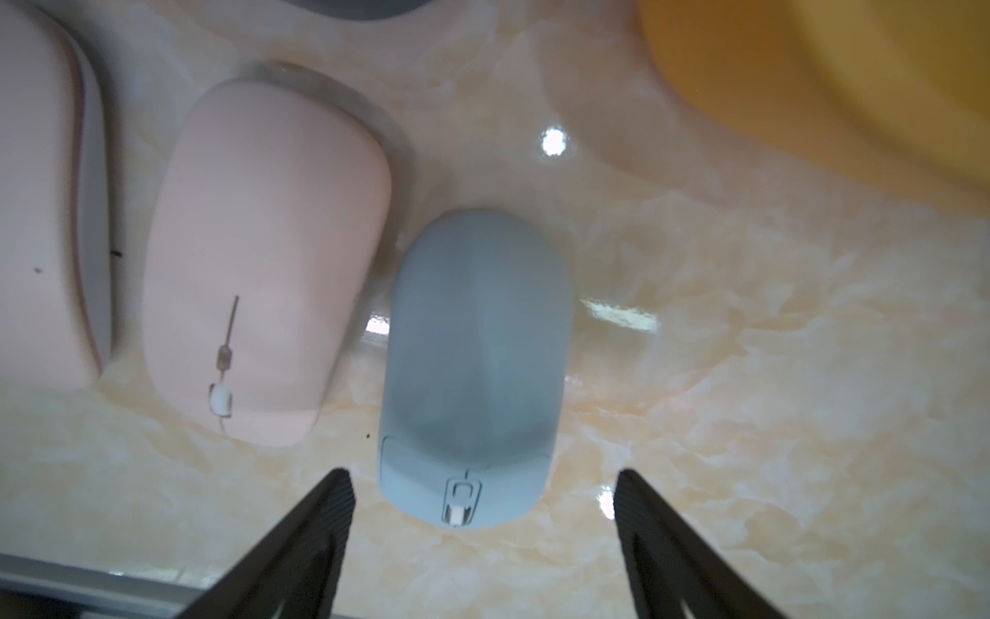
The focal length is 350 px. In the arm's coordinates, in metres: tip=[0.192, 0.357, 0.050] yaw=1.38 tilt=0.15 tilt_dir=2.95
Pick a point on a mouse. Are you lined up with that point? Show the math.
Mouse: at (470, 364)
Spot straight below the gripper: (487, 476)
Offset right in the picture ≈ -0.005 m
Offset up in the picture ≈ 0.033 m
Picture right, in the arm's axes = (cos(yaw), sin(yaw)) = (cos(1.38), sin(1.38)) = (0.190, 0.982)
Picture up, in the arm's axes = (-sin(yaw), cos(yaw)) = (-0.982, 0.190)
Move = offset right · picture right + offset up · picture up = -0.005 · (0.190, 0.982) + 0.033 · (-0.982, 0.190) = (-0.033, 0.001) m
New position = tip + move = (0.192, 0.357) + (-0.033, 0.001) = (0.159, 0.358) m
Length of the move = √((-0.033)² + 0.001²) = 0.033 m
Lined up (within 0.02 m)? 0.033 ≥ 0.02, so no
